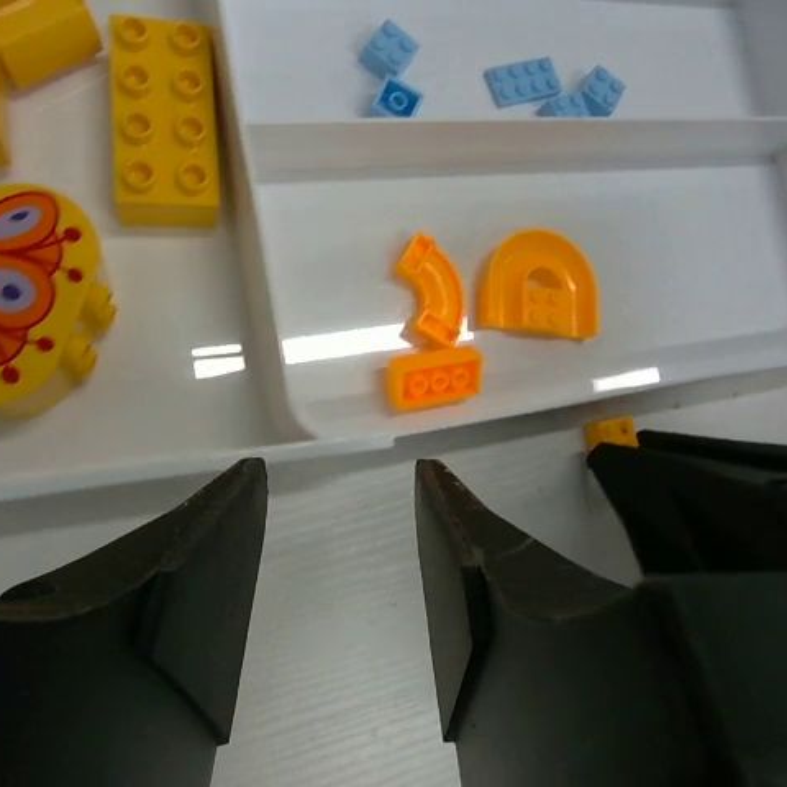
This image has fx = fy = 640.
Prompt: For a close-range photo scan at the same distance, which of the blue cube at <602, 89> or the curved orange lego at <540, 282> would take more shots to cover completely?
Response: the curved orange lego

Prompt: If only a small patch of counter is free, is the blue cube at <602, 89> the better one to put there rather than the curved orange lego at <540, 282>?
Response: yes

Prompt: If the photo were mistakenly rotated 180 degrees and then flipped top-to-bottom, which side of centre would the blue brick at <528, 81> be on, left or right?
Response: left

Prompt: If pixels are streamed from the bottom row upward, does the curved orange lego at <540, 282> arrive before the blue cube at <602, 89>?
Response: yes

